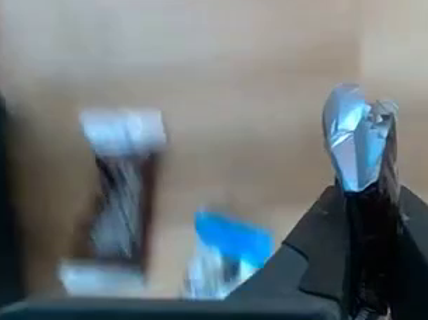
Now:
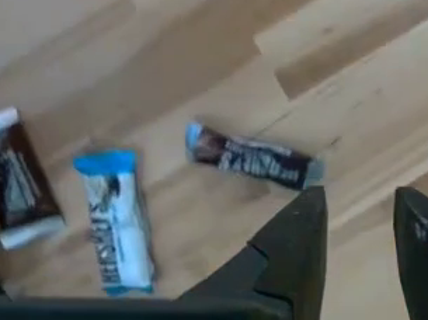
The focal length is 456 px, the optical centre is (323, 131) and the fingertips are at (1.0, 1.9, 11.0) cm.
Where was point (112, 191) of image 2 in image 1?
[223, 274]
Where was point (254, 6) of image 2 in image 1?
out of view
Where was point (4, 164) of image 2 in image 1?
[118, 183]
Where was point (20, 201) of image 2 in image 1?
[111, 234]
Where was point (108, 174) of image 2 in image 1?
[227, 254]
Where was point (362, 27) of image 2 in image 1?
out of view
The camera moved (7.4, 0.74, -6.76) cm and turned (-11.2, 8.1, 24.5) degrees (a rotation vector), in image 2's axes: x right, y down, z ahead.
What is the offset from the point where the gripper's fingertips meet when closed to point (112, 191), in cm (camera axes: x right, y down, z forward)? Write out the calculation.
In image 1: (223, 274)
Lens distortion: small
Corrected for the turn = (223, 274) rotated by (11.2, -8.1, -24.5) degrees = (211, 227)
Shift in x = 211 − 112 = 99 px
Pixels from centre = 211 − 323 = -112 px
Depth = (focal length × move right − pixels from centre × move ahead) / shift = (456 × 7.4 − (-112) × (-6.76)) / 99 = (3374.4 − 757.12) / 99 = 2617.28 / 99 = 26.4 cm
Right of the camera = (x − centre x) × depth / focal length = (112 − 323) × 26.4 / 456 = -12.2 cm
Down from the camera = (y − centre y) × depth / focal length = (191 − 131) × 26.4 / 456 = 3.5 cm
Offset = (right, down, depth) − fingertips = (-12.2, 3.5, 26.4) − (1.0, 1.9, 11.0) = (-13.2, 1.6, 15.4) cm
Between the fingers? no
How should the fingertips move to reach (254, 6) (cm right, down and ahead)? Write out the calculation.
In image 1: out of view, so can't triangulate
Depth by eye ≈ 26.5 cm
Right of the camera = (x − centre x) × depth / focal length = (254 − 323) × 26.5 / 456 = -4.0 cm
Down from the camera = (y − centre y) × depth / focal length = (6 − 131) × 26.5 / 456 = -7.3 cm
Offset = (right, down, depth) − fingertips = (-4.0, -7.3, 26.5) − (1.0, 1.9, 11.0) = (-5.0, -9.2, 15.5) cm
Between the fingers? no
